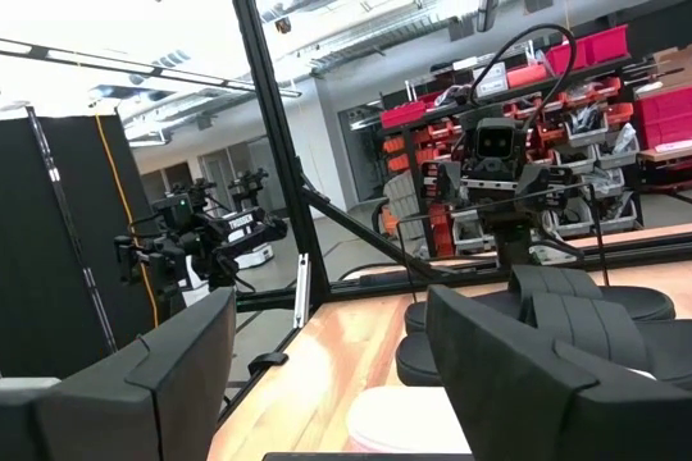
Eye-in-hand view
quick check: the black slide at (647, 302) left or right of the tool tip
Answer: From what I can see, right.
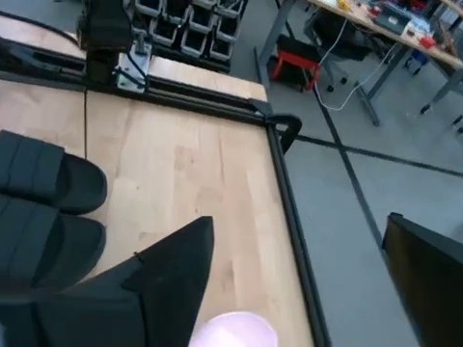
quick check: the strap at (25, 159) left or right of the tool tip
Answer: From what I can see, left.
